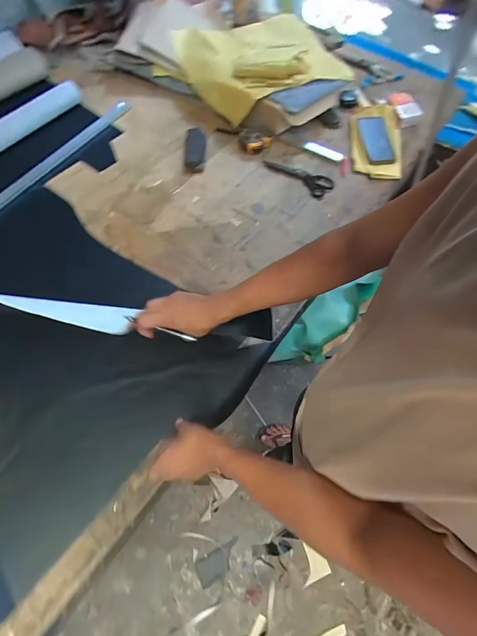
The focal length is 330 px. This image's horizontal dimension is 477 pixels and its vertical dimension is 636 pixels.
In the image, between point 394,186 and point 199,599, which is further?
point 199,599

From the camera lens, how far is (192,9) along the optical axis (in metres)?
1.07

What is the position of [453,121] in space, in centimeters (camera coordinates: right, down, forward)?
(75.9, -69.5, 116.3)

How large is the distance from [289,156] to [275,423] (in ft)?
3.57

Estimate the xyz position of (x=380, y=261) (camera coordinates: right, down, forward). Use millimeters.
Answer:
(197, -79, 456)

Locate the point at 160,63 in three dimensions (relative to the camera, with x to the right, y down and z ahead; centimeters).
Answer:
(-23.4, -76.2, 98.9)

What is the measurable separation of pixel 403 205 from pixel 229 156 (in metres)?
0.65

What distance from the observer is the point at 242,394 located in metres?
0.69

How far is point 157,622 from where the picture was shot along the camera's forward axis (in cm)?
116.9

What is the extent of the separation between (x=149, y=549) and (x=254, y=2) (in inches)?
80.31

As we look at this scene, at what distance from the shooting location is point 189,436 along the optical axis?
531mm

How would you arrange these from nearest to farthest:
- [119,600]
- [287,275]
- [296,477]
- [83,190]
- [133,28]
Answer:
[296,477], [287,275], [83,190], [133,28], [119,600]

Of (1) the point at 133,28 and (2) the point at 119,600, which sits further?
(2) the point at 119,600

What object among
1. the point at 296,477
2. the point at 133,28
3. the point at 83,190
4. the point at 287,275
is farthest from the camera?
the point at 133,28

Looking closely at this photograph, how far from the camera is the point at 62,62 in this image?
3.457 ft

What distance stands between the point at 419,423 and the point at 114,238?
28.67 inches

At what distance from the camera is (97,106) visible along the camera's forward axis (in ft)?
3.33

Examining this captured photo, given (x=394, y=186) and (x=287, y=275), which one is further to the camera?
(x=394, y=186)

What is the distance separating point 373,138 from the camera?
944 millimetres

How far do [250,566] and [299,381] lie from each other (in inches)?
29.62

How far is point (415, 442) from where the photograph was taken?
9.37 inches

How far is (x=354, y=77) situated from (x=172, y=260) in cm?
81.6

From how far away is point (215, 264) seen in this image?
775 millimetres
